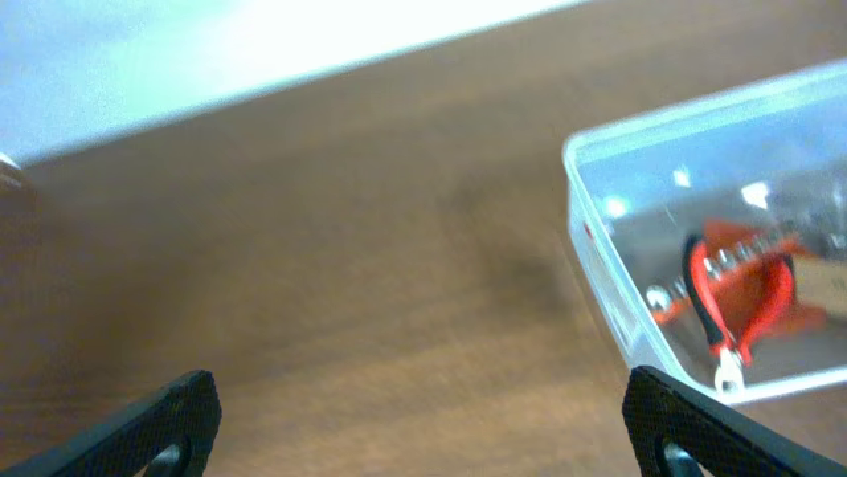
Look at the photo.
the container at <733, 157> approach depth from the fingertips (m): 0.265
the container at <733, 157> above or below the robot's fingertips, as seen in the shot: above
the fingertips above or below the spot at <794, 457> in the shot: above
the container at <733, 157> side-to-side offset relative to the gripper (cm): right 24.7
